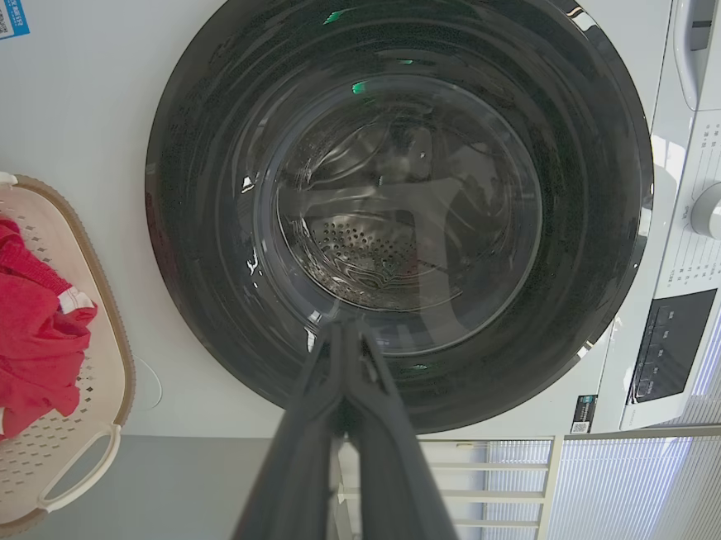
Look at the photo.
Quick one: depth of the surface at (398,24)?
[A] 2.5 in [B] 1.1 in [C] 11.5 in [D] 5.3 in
C

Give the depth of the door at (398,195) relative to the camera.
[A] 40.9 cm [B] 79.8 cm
A

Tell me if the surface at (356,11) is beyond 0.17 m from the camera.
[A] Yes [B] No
A

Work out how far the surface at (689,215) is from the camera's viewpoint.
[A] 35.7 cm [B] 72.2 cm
A

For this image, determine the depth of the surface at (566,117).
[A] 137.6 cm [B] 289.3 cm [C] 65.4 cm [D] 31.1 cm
D

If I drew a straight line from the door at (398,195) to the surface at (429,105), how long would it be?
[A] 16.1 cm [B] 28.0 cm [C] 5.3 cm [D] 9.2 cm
D

